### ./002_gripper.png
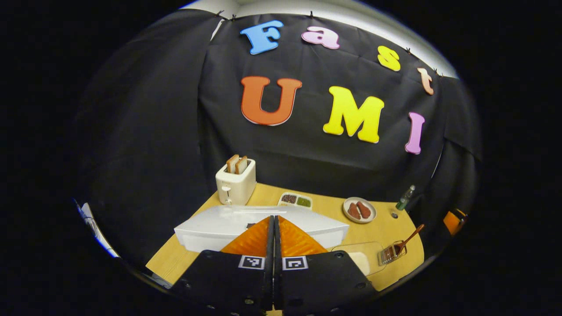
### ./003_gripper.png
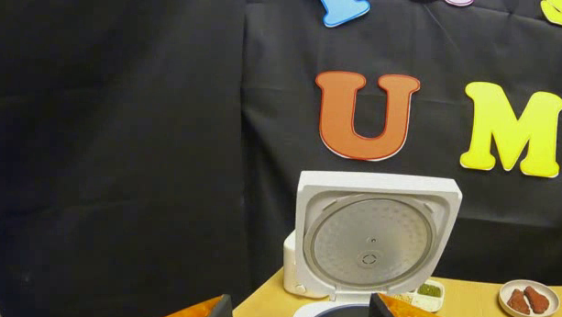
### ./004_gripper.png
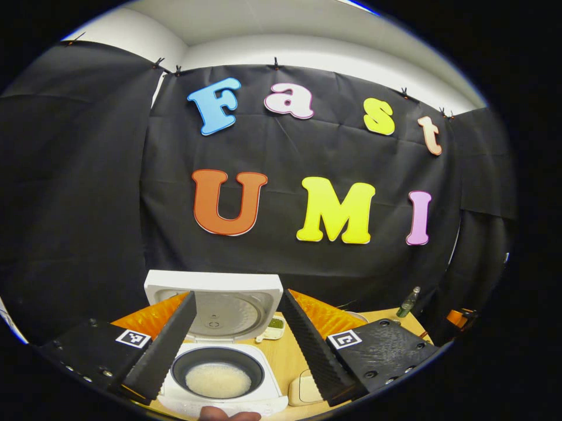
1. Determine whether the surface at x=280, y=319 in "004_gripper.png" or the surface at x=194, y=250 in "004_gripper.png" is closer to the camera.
The surface at x=280, y=319 in "004_gripper.png".
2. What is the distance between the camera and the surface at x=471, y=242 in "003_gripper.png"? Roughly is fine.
Around 70 centimetres.
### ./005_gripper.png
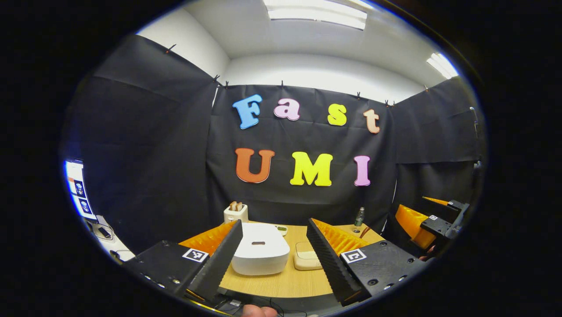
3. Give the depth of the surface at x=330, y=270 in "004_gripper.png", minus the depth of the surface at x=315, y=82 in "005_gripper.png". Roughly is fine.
-68 centimetres.
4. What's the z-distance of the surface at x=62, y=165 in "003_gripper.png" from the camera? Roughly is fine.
Around 55 centimetres.
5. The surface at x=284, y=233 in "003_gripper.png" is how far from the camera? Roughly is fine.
Around 98 centimetres.
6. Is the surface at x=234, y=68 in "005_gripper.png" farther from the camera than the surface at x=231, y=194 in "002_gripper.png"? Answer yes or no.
Yes.
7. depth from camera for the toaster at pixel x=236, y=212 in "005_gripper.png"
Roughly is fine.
Around 76 centimetres.
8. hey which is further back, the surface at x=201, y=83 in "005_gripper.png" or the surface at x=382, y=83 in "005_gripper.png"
The surface at x=382, y=83 in "005_gripper.png".
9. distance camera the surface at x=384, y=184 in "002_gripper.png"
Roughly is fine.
Around 69 centimetres.
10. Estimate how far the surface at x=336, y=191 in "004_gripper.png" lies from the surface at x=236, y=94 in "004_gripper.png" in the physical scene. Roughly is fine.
Around 66 centimetres.
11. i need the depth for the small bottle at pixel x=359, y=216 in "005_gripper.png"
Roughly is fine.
Around 75 centimetres.
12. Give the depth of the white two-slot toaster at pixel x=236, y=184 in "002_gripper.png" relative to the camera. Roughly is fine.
Around 48 centimetres.
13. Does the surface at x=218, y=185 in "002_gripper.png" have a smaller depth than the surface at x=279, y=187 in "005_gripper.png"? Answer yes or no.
Yes.
